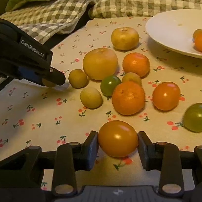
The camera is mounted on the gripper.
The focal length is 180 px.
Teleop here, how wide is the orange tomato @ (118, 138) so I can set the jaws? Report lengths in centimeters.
3.2 cm
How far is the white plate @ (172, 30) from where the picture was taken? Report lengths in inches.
The white plate @ (172, 30) sits about 12.7 in away.
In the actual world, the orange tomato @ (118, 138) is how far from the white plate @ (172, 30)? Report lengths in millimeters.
About 266 mm.
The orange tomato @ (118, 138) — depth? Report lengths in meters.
0.133 m or so.
